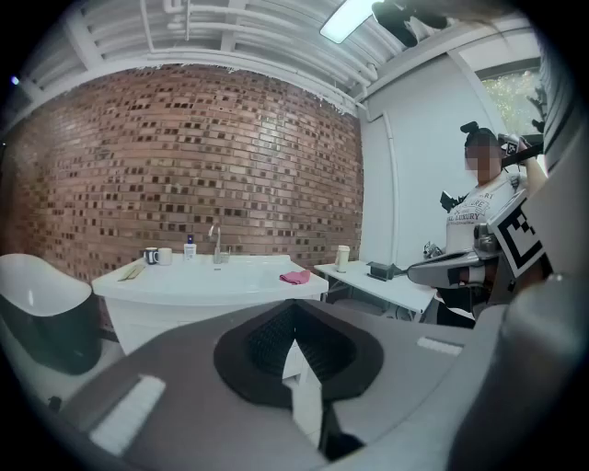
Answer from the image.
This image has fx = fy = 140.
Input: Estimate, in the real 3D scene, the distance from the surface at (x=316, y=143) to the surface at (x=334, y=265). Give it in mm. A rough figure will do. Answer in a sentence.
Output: It comes to 1119 mm.
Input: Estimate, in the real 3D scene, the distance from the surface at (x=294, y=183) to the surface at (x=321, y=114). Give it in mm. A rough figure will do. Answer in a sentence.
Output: It comes to 883 mm.
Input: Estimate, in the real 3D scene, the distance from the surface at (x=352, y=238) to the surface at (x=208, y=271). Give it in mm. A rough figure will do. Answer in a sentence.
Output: It comes to 1329 mm.
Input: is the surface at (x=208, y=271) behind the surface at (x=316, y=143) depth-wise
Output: No.
